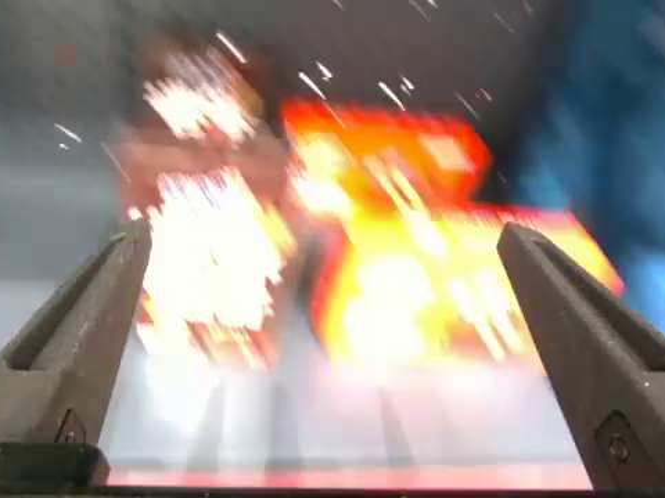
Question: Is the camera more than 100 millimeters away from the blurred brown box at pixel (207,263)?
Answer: Yes.

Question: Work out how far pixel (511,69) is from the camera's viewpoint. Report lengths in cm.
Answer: Approx. 41.6 centimeters.

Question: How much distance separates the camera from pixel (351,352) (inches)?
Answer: Approx. 13.1 inches.

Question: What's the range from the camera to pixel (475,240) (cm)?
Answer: Approx. 29.1 centimeters.

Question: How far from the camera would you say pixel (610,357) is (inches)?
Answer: Approx. 3.3 inches.

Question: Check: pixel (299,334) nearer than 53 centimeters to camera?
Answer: Yes.

